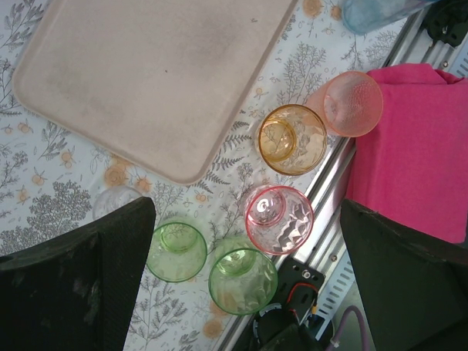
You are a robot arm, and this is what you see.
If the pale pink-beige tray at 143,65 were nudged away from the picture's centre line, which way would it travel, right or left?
left
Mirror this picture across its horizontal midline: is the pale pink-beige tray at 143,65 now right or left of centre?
left
